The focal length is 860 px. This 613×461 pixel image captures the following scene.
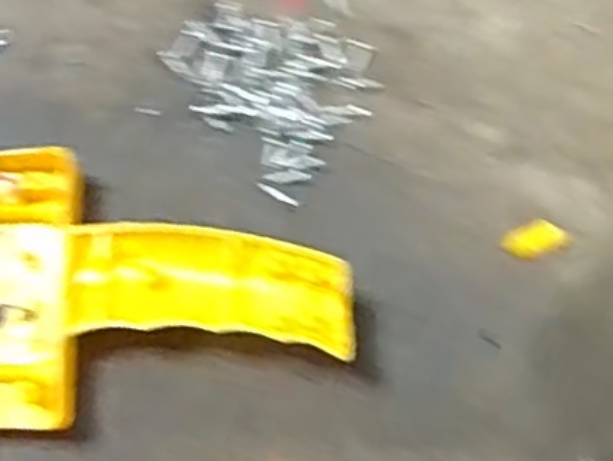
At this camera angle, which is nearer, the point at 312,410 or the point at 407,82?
the point at 312,410

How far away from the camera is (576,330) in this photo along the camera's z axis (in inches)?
13.53

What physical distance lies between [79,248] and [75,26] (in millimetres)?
105

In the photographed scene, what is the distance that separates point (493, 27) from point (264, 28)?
0.094m

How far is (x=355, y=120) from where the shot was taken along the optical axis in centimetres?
35.1

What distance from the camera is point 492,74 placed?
36.8cm

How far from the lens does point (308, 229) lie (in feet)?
1.094

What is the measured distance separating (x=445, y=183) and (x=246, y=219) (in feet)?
0.262

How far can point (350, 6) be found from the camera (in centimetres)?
36.5

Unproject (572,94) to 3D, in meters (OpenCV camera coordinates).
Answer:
(0.102, -0.054, 0.369)

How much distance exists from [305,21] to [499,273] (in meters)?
0.125

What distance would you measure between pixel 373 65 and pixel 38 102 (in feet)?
0.446

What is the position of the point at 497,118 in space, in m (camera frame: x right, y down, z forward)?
(0.073, -0.045, 0.363)

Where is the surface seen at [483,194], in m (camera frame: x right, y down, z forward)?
(0.067, -0.014, 0.355)

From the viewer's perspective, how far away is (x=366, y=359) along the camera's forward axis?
0.329 meters

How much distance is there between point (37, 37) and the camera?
0.340 meters

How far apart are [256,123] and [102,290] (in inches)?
3.70

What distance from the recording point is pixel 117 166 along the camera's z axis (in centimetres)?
33.2

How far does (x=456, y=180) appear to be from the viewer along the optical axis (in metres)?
0.355
